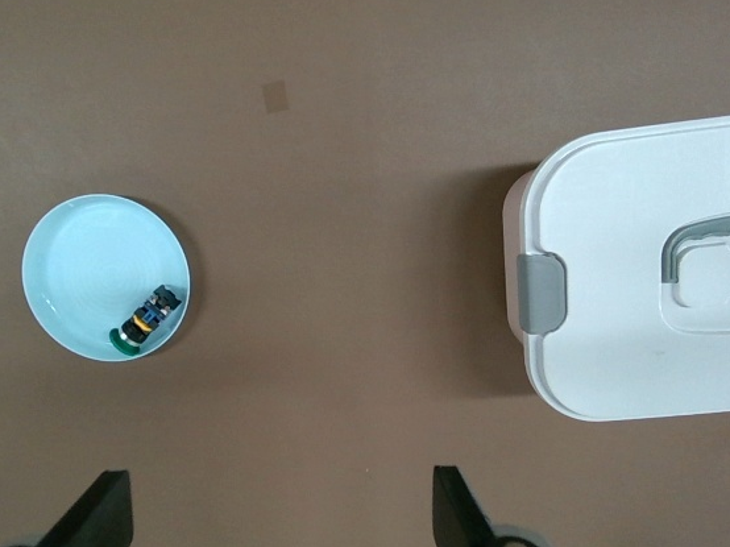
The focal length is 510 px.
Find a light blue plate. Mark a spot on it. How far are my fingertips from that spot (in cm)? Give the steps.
Where the fingertips would meet: pixel (285, 476), depth: about 16.4 cm
Light blue plate: pixel (98, 255), depth: about 56.0 cm
Ahead = object depth - fingertip depth = 56.0 - 16.4 = 39.6 cm
Right of the fingertips: about -23.1 cm
Down from the fingertips: about -9.4 cm
Total distance = sqrt(ahead^2 + right^2 + down^2) = sqrt(39.6^2 + (-23.1)^2 + (-9.4)^2) = 46.8 cm
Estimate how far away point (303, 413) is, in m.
0.593
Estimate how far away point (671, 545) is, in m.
0.610
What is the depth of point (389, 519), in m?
0.616
